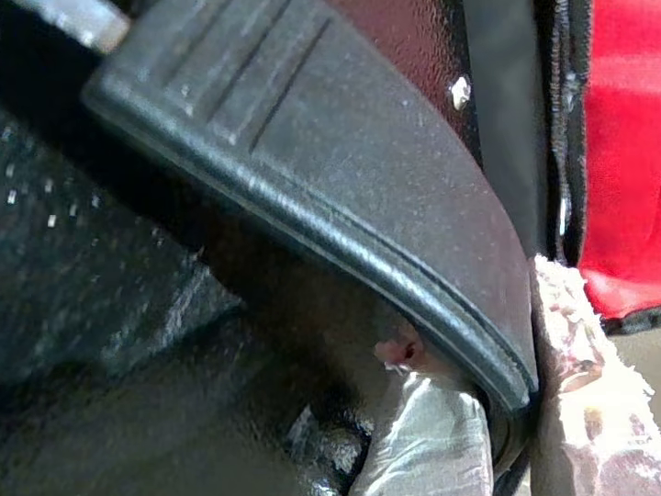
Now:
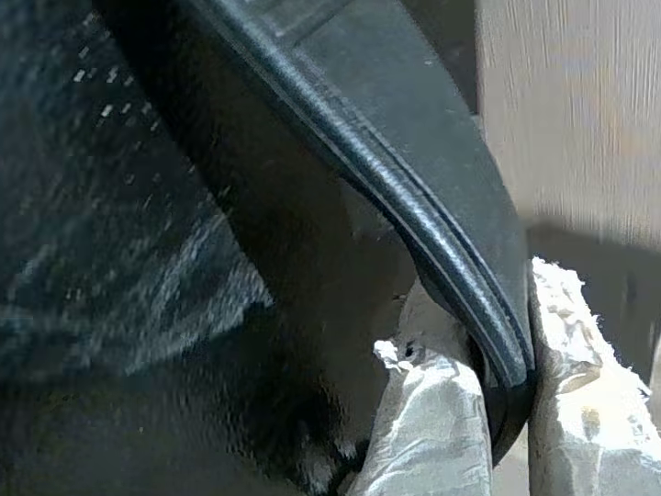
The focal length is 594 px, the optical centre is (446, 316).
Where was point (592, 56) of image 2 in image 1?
out of view
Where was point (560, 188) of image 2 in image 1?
out of view
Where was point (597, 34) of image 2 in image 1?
out of view
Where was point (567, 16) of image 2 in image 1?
out of view
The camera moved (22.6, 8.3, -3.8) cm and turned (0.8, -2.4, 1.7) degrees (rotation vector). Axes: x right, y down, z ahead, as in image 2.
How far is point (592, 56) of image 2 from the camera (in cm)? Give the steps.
Match in image 1: out of view, so can't triangulate
Depth by eye: about 26.7 cm
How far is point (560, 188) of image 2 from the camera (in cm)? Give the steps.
Match in image 1: out of view, so can't triangulate
Depth by eye: about 33.5 cm
